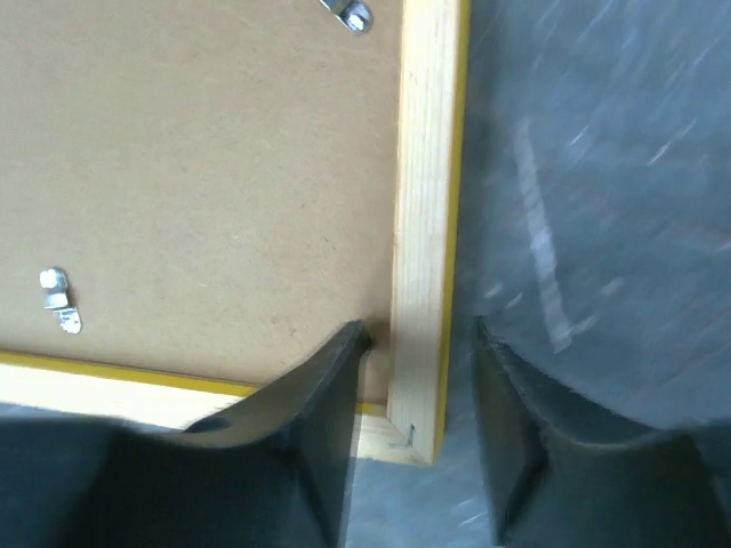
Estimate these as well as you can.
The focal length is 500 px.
the brown backing board seen at (x=170, y=131) horizontal offset from tool tip ... 8 cm left
the small metal clip seen at (x=53, y=279) horizontal side vs hand ... left
gripper advance needed to reach the small metal clip seen at (x=53, y=279) ... 3 cm
fingertip plane to the brown backing board seen at (x=170, y=131) ... 5 cm
